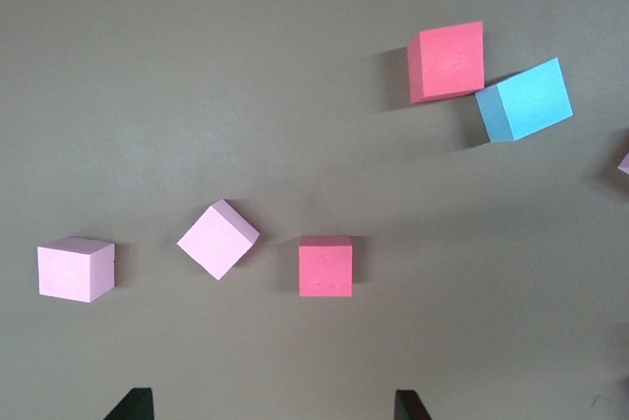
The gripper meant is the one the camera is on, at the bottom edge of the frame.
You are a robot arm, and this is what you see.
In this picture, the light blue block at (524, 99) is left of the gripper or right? Right.
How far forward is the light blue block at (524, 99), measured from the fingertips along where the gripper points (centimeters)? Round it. 26 centimeters.
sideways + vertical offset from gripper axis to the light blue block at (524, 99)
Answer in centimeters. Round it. 23 centimeters to the right and 20 centimeters up.
